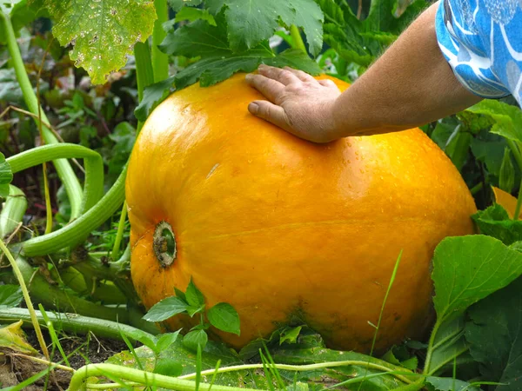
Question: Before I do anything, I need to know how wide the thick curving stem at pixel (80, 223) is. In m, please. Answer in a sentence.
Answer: For the thick curving stem at pixel (80, 223), the width is 0.04 m.

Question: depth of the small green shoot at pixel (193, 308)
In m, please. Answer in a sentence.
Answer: The estimated depth of the small green shoot at pixel (193, 308) from the camera is 1.59 m.

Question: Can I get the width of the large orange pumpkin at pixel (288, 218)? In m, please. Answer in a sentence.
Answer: The real-world width of the large orange pumpkin at pixel (288, 218) is close to 0.55 m.

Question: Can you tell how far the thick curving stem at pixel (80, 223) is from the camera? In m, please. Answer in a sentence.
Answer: The distance between the lens and the thick curving stem at pixel (80, 223) is 1.86 m.

